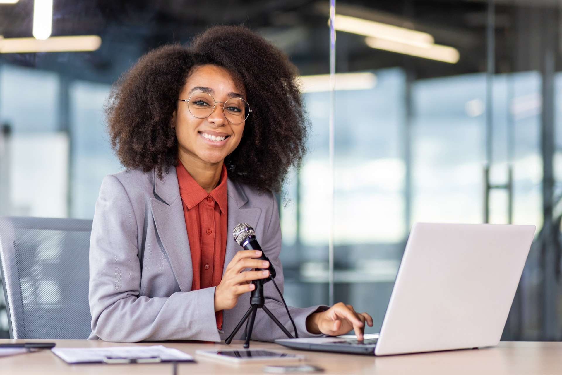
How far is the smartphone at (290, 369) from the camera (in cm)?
97.2
